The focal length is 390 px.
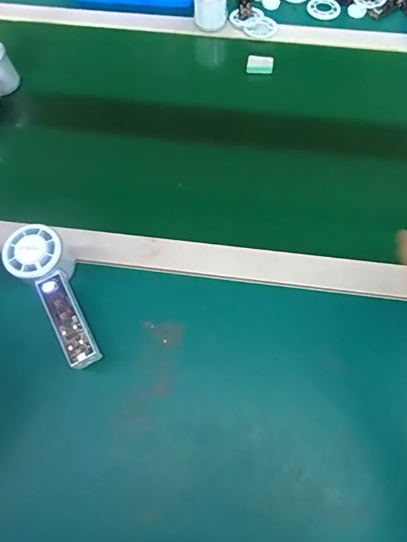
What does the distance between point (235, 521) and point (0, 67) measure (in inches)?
25.11

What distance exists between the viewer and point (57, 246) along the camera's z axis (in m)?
0.409

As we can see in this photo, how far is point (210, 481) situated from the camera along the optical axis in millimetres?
376

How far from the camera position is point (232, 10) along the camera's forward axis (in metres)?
0.657

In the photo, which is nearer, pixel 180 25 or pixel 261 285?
pixel 261 285

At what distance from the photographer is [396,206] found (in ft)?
1.773

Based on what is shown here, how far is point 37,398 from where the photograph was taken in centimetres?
42.3

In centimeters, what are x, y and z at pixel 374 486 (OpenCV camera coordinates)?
(16.1, 20.1, 37.8)

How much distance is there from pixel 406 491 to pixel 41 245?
426 millimetres

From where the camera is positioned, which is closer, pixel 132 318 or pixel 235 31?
pixel 132 318

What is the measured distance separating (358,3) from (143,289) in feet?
2.066

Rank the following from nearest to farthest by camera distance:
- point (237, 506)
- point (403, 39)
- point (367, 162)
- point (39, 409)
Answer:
1. point (237, 506)
2. point (39, 409)
3. point (367, 162)
4. point (403, 39)

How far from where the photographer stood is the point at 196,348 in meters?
0.413

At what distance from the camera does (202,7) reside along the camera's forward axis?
24.14 inches

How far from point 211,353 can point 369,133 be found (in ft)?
1.215

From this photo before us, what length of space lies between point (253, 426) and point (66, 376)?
198 mm

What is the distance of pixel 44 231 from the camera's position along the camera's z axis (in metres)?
0.412

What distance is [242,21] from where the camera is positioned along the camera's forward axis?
25.14 inches

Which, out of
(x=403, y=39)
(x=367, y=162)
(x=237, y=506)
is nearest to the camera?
(x=237, y=506)

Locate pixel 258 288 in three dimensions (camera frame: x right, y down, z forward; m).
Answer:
(0.061, 0.019, 0.438)

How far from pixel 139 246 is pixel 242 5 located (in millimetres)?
496

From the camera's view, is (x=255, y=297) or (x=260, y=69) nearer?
(x=255, y=297)

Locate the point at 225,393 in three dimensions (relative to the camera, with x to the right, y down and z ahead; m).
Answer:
(0.022, 0.120, 0.395)
